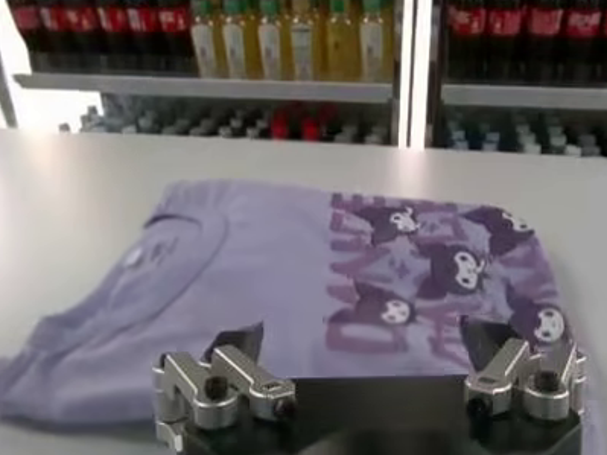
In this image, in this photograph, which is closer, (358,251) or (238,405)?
(238,405)

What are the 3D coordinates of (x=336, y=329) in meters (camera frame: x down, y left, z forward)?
(0.056, -0.019, 0.277)

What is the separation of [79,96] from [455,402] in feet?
5.364

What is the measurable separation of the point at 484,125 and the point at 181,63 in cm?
72.2

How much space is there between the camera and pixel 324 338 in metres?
0.276

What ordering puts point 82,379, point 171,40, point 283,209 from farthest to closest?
point 171,40 → point 283,209 → point 82,379

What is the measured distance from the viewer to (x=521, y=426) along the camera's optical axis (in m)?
0.145

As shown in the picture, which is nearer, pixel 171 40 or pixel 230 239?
pixel 230 239

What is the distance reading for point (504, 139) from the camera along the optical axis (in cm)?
113.0

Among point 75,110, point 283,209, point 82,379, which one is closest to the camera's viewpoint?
point 82,379

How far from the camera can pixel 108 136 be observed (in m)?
0.620

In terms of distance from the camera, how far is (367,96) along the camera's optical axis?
103.5cm

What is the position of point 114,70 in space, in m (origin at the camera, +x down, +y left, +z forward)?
(-0.358, 0.428, 1.192)

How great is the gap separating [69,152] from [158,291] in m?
0.318

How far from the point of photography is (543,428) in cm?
14.5

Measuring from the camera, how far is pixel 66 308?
34.7 centimetres

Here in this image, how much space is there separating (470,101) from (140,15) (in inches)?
28.31

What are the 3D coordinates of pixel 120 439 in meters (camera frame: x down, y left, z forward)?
(0.103, 0.089, 0.256)

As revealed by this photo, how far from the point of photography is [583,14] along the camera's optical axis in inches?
34.82

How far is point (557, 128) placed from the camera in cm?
109.7

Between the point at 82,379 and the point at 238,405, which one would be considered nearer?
the point at 238,405

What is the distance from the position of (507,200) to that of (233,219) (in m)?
0.237

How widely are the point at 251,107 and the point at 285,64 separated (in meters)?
0.319
